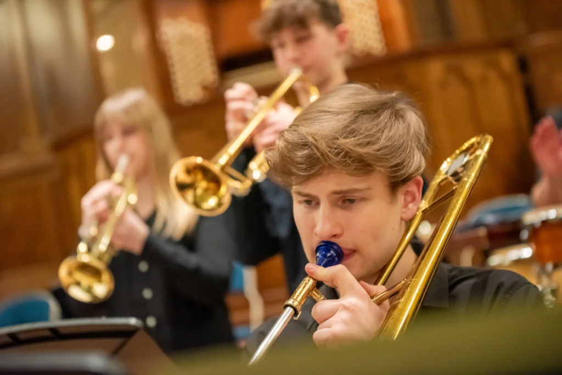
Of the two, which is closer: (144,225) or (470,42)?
(144,225)

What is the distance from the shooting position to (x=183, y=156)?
4.86m

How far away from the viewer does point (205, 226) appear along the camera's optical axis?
2.12m

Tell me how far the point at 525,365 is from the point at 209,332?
174cm

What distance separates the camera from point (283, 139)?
122cm

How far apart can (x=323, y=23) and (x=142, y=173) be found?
90 centimetres

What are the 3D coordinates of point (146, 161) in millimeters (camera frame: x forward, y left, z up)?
(2297, 506, 99)

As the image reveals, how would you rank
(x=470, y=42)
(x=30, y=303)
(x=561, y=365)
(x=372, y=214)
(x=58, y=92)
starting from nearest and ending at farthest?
1. (x=561, y=365)
2. (x=372, y=214)
3. (x=30, y=303)
4. (x=470, y=42)
5. (x=58, y=92)

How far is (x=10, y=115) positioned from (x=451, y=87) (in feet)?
12.8

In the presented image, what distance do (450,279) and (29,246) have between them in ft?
15.9

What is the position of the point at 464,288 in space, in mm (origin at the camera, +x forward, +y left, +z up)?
(1148, -346, -190)

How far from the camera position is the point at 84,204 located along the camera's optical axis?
7.03 feet

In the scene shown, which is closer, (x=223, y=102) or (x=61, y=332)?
(x=61, y=332)

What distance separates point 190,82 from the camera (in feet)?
20.3

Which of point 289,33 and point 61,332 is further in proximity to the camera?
point 289,33

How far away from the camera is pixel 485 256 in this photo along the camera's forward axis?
2.44 meters

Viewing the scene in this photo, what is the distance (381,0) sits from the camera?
609 cm

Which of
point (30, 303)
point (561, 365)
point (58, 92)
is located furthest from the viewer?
point (58, 92)

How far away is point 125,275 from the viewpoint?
2.18 m

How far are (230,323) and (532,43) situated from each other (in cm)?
403

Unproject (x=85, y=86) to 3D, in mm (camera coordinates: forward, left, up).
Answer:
(5508, 1768, 912)

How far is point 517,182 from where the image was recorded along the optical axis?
4.70 metres

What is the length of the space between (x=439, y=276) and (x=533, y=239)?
0.51 m
